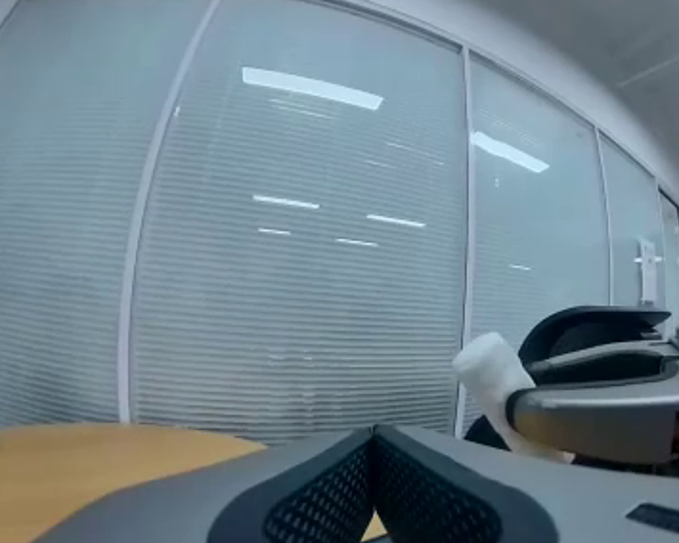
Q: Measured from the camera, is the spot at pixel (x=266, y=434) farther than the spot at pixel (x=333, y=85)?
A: no
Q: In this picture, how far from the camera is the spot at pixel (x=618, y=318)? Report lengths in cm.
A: Close to 33.1 cm.
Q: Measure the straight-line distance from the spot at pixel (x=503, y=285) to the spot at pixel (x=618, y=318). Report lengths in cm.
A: 81.1 cm or so.
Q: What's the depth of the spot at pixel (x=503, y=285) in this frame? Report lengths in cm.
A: I'd estimate 110.1 cm.
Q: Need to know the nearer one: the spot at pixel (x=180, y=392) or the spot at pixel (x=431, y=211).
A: The spot at pixel (x=180, y=392) is closer to the camera.
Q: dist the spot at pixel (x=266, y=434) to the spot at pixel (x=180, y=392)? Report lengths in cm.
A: About 28.6 cm, straight-line.
